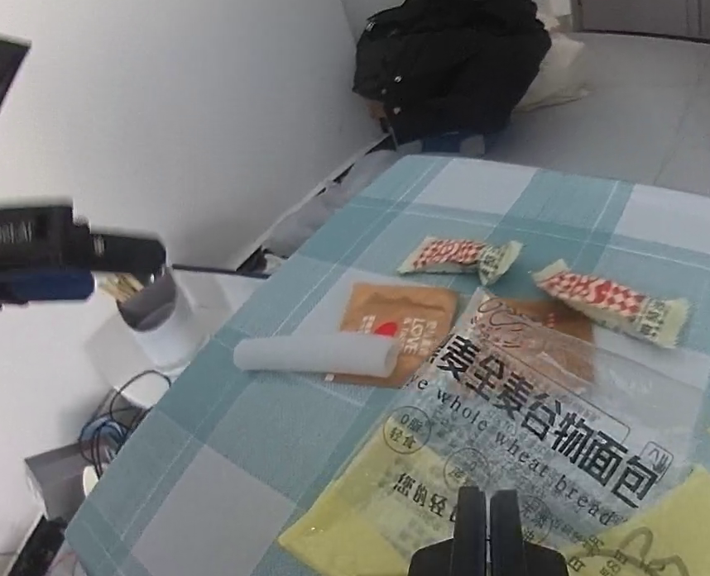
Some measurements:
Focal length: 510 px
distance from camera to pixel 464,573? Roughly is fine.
8 cm

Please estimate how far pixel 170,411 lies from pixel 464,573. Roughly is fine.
25 cm

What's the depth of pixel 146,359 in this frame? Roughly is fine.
92 cm

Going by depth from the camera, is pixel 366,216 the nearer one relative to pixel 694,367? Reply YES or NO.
NO

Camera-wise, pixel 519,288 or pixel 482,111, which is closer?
pixel 519,288

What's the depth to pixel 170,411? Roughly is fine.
30 cm

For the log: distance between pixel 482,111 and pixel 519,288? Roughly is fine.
89 cm

